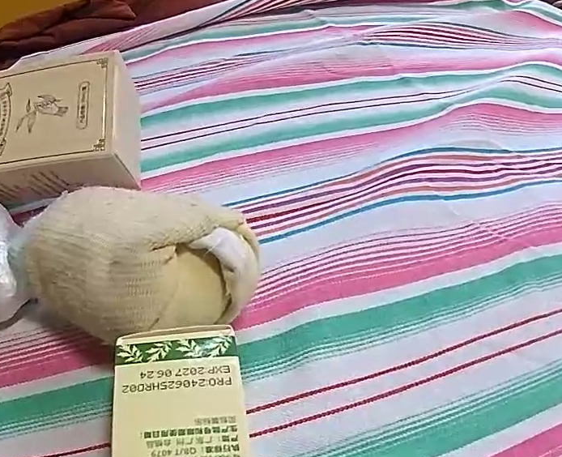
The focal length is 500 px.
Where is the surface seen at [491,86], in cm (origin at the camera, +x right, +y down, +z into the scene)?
(14.9, -10.6, 32.0)

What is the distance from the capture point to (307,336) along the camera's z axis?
16.1 cm

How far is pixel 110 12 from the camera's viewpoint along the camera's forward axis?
1.371 feet

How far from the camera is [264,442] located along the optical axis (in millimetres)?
132

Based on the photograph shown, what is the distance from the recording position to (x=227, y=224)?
0.152 m

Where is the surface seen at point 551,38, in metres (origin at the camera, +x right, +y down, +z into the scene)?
(0.277, -0.208, 0.427)

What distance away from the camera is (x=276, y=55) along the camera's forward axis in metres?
0.358

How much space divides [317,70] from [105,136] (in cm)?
18.4

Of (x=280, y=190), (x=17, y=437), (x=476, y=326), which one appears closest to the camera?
(x=17, y=437)

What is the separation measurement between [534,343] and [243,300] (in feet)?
0.340

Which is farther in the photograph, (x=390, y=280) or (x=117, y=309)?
(x=390, y=280)

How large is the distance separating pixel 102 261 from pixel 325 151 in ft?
0.479

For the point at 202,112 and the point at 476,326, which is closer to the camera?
the point at 476,326

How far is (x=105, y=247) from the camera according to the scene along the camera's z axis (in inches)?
5.45

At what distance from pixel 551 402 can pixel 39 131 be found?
0.219m

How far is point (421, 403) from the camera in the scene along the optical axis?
14.1cm

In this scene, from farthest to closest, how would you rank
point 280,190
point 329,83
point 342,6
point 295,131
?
point 342,6, point 329,83, point 295,131, point 280,190

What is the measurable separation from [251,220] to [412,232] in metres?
0.067

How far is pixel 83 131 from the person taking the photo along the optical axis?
0.193m

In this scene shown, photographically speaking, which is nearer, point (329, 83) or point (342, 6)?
point (329, 83)

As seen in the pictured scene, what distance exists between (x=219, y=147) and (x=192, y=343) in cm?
15.9

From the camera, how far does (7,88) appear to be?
0.197m

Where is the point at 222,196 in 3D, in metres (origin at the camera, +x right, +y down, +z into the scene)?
(-0.026, -0.015, 0.226)
